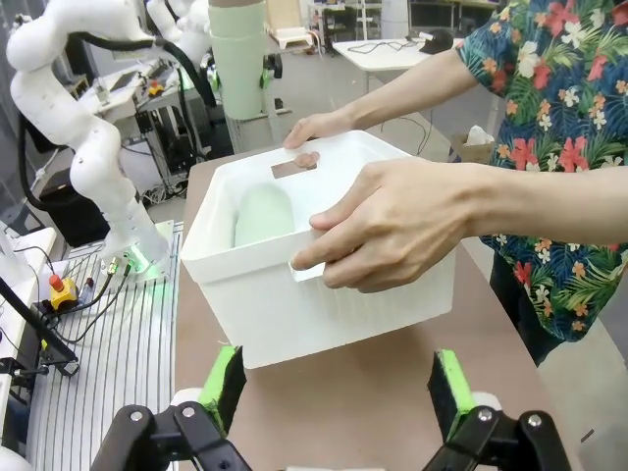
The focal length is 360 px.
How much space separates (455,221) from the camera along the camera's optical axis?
23.7 cm

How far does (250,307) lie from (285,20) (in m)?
2.236

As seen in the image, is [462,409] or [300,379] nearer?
[462,409]

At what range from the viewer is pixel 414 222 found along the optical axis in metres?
0.236

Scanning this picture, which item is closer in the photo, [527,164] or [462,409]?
[462,409]

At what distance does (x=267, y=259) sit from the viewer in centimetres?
32.4

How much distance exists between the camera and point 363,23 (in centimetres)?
433.6

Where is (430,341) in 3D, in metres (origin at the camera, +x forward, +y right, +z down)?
(0.561, 0.195, 0.160)

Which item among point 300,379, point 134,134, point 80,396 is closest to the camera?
point 300,379

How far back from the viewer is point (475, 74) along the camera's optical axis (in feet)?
1.782

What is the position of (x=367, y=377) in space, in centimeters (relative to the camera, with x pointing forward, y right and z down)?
(53.2, 8.4, 20.7)

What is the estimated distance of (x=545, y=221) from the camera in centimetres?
24.3

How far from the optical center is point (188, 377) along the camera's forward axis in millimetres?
559

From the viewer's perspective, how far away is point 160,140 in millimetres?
2389

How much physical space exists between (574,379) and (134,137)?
3.055 m

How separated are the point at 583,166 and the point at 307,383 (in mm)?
537

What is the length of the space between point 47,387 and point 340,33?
5.228 metres

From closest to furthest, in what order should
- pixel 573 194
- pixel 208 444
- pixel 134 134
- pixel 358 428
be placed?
pixel 208 444, pixel 573 194, pixel 358 428, pixel 134 134

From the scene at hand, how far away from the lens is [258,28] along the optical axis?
17.87 inches

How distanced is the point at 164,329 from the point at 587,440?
65.96 inches

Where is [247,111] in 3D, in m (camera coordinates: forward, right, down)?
(0.589, -0.118, -0.240)

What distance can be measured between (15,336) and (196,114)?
2228 millimetres

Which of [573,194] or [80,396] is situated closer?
[573,194]
